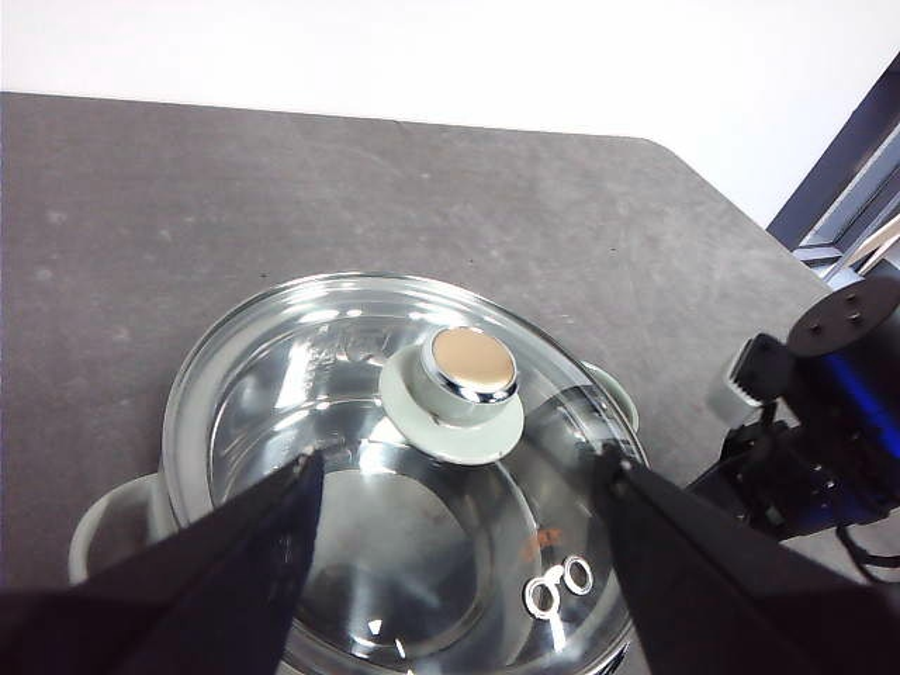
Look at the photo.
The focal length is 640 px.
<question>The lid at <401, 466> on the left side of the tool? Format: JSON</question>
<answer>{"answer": true}</answer>
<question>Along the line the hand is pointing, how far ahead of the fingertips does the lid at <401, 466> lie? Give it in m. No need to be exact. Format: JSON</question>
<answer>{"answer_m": 0.24}</answer>
